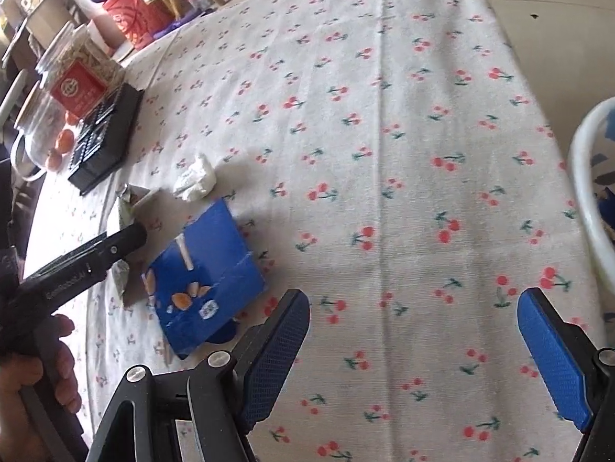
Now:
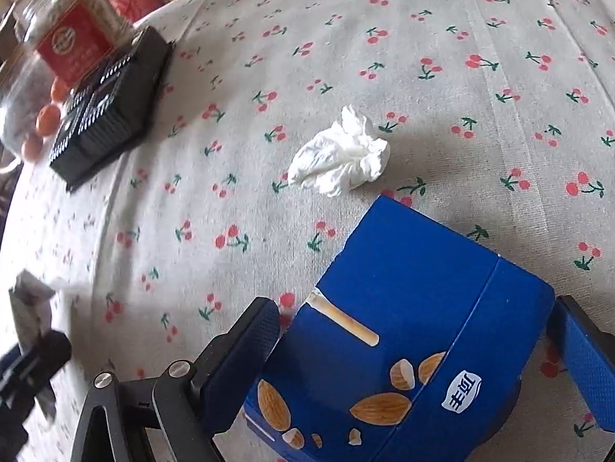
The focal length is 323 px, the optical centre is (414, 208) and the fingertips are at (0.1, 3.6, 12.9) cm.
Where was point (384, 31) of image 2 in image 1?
[249, 83]
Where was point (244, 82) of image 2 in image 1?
[174, 126]
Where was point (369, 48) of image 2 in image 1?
[237, 99]
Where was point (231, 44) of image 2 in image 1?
[173, 94]
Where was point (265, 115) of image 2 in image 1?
[180, 150]
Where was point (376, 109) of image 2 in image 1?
[226, 146]
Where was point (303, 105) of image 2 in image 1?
[196, 144]
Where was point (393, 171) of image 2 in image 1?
[222, 186]
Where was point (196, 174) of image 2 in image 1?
[145, 187]
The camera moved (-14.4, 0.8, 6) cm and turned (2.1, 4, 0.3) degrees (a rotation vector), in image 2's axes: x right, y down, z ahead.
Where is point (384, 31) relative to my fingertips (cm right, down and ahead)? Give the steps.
In image 1: (249, 83)
Lens distortion: too large to triangulate
Depth by eye: about 17.5 cm
Right of the camera: about -1.8 cm
Down from the camera: about -10.7 cm
From the fingertips = (right, down, depth) - fingertips = (-1.8, -10.7, 17.5) - (0.1, 3.6, 12.9) = (-1.9, -14.3, 4.6) cm
If I closed now, would that point be between the fingertips? no
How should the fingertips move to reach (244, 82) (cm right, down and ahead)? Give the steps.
In image 1: (174, 126)
Lens distortion: too large to triangulate
Depth by eye: about 16.5 cm
Right of the camera: about -10.3 cm
Down from the camera: about -7.6 cm
From the fingertips = (right, down, depth) - fingertips = (-10.3, -7.6, 16.5) - (0.1, 3.6, 12.9) = (-10.4, -11.2, 3.6) cm
If I closed now, would that point be between the fingertips? no
